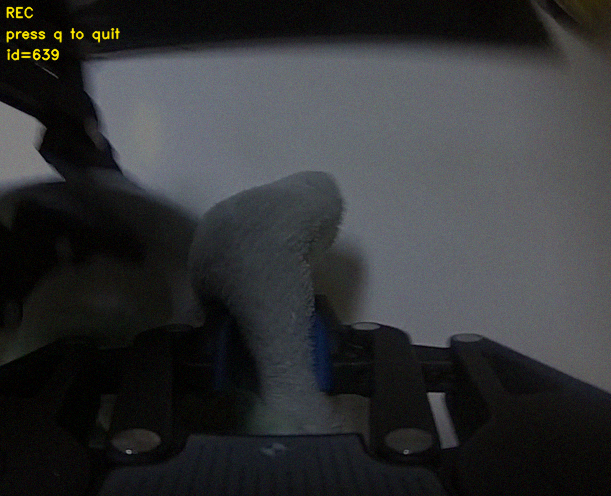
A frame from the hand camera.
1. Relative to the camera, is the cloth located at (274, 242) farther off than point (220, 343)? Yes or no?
yes
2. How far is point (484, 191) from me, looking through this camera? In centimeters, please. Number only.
26.1
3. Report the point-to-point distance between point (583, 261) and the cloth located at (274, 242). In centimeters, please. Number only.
23.8
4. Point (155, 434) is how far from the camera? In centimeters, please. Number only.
5.9
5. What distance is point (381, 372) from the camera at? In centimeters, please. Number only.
8.2
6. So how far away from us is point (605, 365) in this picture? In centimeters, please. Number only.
25.2
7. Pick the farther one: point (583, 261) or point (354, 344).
point (583, 261)
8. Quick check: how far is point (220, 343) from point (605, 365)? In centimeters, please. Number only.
26.9
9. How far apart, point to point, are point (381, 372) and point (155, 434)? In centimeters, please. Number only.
4.2
